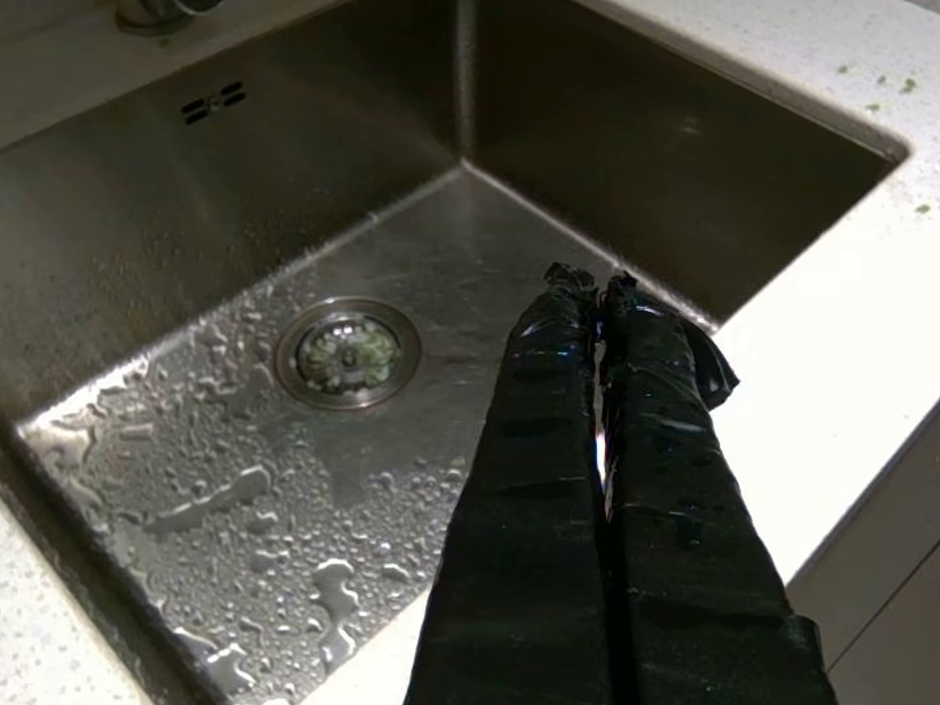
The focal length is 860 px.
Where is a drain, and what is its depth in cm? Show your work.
Location: (351, 349)
Edges: (276, 353), (420, 353)
Apparent size = 420 - 276 = 144 px
True size ~ 11.4 cm
Depth = focal length * true size / apparent size = 860 * 11.4 / 144 = 68.1 cm
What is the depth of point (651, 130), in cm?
64.8
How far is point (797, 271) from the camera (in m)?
0.44
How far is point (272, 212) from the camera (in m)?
0.68
